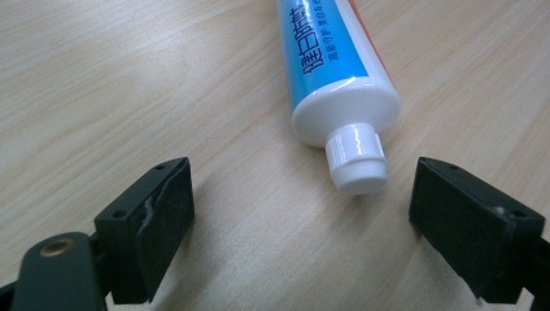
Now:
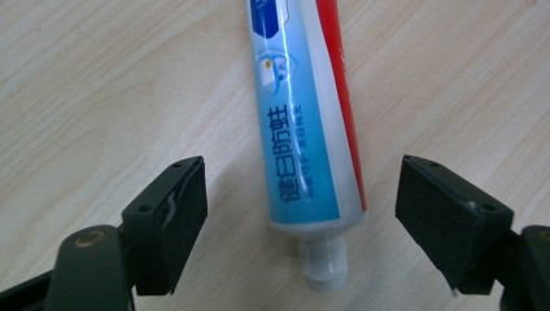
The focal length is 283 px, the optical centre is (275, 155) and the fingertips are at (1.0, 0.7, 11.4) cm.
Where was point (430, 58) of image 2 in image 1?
[437, 31]
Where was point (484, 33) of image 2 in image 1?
[482, 15]
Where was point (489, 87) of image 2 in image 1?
[503, 50]
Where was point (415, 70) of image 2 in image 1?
[425, 38]
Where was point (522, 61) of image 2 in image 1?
[528, 32]
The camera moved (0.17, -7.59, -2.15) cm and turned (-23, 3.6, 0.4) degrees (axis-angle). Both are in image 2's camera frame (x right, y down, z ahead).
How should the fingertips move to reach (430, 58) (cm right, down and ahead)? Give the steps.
In image 1: (437, 31)
Lens distortion: small
Corrected for the turn = (437, 31) rotated by (23, -3.6, -0.4) degrees = (460, -136)
Parallax in y = -136 − 58 = -194 px
Pixels from centre = -136 − 155 = -291 px
Depth = (focal length × move down − pixels from centre × move ahead) ÷ parallax = (283 × (-7.59) − (-291) × (-2.15)) ÷ (-194) = (-2147.97 − 625.65) ÷ (-194) = -2773.62 ÷ (-194) = 14.3 cm
Right of the camera = (x − centre x) × depth ÷ focal length = (430 − 275) × 14.3 ÷ 283 = 7.8 cm
Down from the camera = (y − centre y) × depth ÷ focal length = (58 − 155) × 14.3 ÷ 283 = -4.9 cm
Offset = (right, down, depth) − fingertips = (7.8, -4.9, 14.3) − (1.0, 0.7, 11.4) = (6.8, -5.6, 2.9) cm
Is that point where the fingertips would close? no
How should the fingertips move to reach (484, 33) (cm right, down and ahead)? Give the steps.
In image 1: (482, 15)
Lens distortion: small
Corrected for the turn = (482, 15) rotated by (23, -3.6, -0.4) degrees = (522, -161)
Parallax in y = -161 − 33 = -194 px
Pixels from centre = -161 − 155 = -316 px
Depth = (focal length × move down − pixels from centre × move ahead) ÷ parallax = (283 × (-7.59) − (-316) × (-2.15)) ÷ (-194) = (-2147.97 − 679.4) ÷ (-194) = -2827.37 ÷ (-194) = 14.6 cm
Right of the camera ≈ 10.9 cm
Down from the camera ≈ -6.4 cm
Offset = (right, down, depth) − fingertips = (10.9, -6.4, 14.6) − (1.0, 0.7, 11.4) = (9.9, -7.1, 3.2) cm
Is that point where the fingertips would close? no
